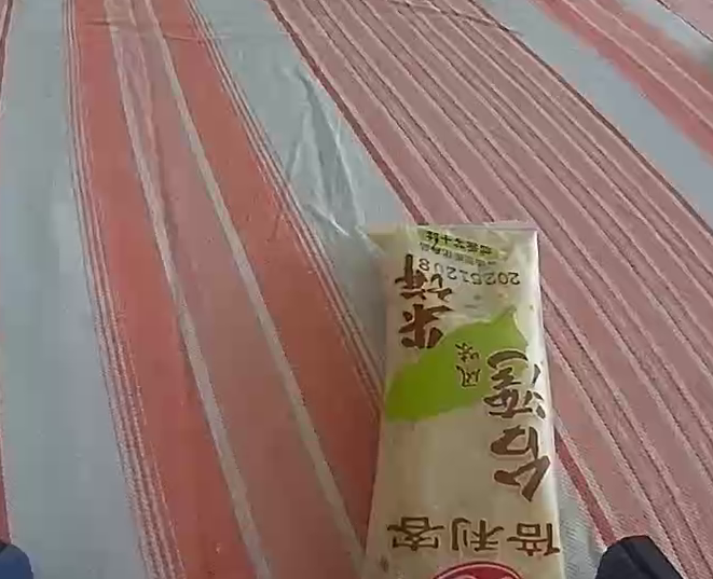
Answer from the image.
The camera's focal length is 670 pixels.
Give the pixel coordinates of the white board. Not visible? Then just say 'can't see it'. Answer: can't see it
